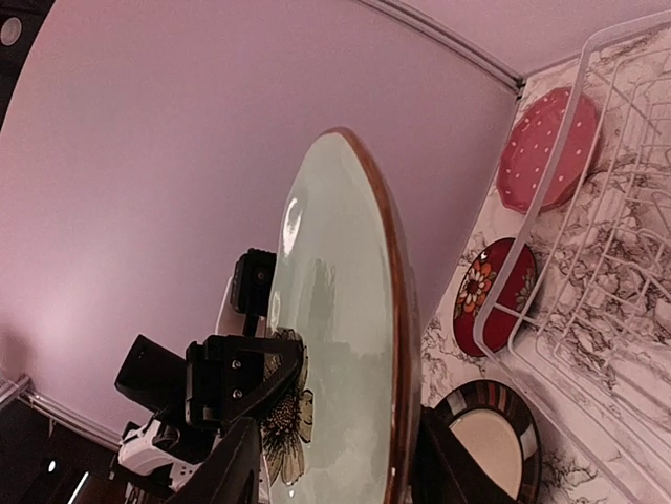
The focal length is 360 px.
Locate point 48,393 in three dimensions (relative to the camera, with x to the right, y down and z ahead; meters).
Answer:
(-0.633, 0.326, 0.608)

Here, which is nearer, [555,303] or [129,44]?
[555,303]

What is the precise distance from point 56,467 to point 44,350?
3.594 meters

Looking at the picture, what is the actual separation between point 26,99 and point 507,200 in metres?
0.892

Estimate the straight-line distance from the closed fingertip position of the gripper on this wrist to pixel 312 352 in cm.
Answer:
8.2

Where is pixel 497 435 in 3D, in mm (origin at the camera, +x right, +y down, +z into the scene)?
(186, 202, 329)

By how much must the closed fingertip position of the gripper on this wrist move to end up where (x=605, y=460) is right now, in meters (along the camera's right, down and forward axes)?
(0.224, 0.118, 0.103)

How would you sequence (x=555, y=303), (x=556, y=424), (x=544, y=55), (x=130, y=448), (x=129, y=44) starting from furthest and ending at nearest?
(x=129, y=44)
(x=544, y=55)
(x=130, y=448)
(x=555, y=303)
(x=556, y=424)

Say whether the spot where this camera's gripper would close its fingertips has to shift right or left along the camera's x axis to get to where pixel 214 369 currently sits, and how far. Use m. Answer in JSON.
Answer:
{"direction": "left", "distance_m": 0.083}

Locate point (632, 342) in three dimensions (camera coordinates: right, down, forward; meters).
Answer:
(0.258, 0.078, 0.222)

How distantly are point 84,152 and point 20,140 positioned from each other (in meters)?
0.177

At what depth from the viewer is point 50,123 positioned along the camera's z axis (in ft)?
1.725

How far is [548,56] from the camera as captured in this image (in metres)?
0.471

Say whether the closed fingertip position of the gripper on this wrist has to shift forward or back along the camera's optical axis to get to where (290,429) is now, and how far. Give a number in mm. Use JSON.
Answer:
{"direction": "forward", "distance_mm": 84}

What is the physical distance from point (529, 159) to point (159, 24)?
2.172 feet

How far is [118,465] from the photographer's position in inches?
17.01

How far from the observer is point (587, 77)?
1.219 ft

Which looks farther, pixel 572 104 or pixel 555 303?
pixel 572 104

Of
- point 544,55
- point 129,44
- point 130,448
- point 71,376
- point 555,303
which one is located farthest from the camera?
point 71,376

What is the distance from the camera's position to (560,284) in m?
0.336

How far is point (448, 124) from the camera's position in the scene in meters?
0.610

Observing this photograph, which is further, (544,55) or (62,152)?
(62,152)

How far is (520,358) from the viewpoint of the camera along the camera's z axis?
349 mm

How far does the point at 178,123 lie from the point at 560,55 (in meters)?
0.654

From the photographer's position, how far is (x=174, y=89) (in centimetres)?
54.9

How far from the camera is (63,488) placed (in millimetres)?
2461

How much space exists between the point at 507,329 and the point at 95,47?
815 millimetres
